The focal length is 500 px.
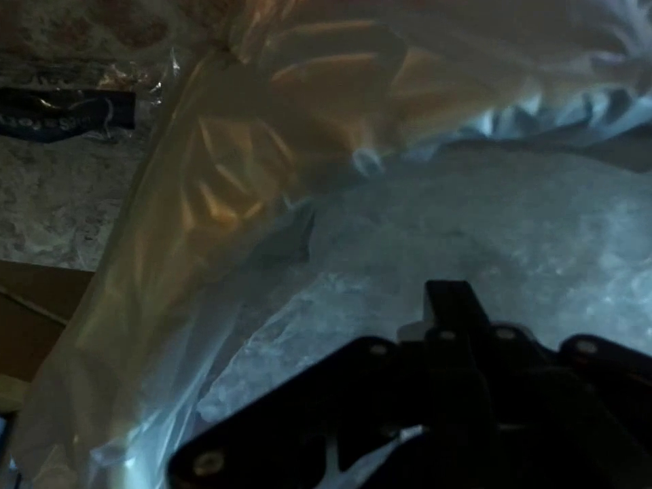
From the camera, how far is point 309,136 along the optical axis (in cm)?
9.6

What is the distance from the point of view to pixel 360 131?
0.304ft

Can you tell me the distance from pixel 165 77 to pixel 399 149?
0.26 metres

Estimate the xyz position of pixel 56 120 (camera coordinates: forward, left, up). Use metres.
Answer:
(0.288, 0.149, 0.069)

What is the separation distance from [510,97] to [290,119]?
0.04m

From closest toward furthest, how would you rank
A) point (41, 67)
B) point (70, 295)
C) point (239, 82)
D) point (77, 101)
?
point (239, 82) < point (77, 101) < point (41, 67) < point (70, 295)

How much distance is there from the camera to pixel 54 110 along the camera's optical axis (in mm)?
288

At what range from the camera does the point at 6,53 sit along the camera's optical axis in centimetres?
32.4

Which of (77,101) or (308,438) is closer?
(308,438)

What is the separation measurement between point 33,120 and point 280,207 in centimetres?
25.3

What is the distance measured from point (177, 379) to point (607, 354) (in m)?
0.10

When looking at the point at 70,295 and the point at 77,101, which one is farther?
the point at 70,295

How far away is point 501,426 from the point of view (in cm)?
9.0

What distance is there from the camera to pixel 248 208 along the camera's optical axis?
0.10 metres

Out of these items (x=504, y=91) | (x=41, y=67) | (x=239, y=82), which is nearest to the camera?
(x=504, y=91)

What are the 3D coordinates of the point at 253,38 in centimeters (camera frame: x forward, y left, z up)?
(13.1, 1.9, 5.4)

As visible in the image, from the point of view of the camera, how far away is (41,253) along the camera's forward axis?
38.2cm

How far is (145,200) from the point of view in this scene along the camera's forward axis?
113mm

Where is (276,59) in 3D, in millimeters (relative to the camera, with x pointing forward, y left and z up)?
(110, 11, 40)

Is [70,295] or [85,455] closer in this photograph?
[85,455]

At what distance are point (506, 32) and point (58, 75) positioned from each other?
0.30 meters

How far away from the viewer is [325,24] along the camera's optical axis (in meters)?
0.11

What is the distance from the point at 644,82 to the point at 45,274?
37.50 inches
